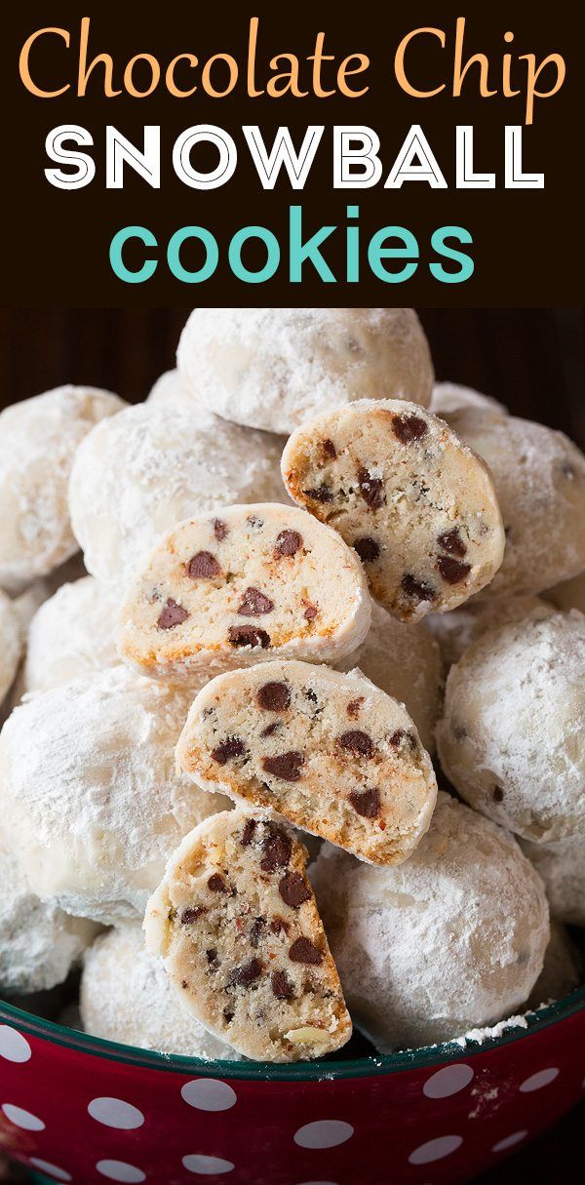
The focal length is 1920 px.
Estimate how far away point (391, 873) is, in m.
0.287
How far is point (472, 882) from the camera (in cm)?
28.6
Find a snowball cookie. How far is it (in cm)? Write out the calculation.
Location: (435, 930)
Edge pixels: (349, 1004), (525, 857)
Size in pixels = √((525 - 349)² + (1004 - 857)²) = 229 px
Physical size ≈ 3.4 cm
Distance from the camera = focal length × physical size / size in pixels = 1920 × 3.4 / 229 = 28.5 cm
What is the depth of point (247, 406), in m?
0.312
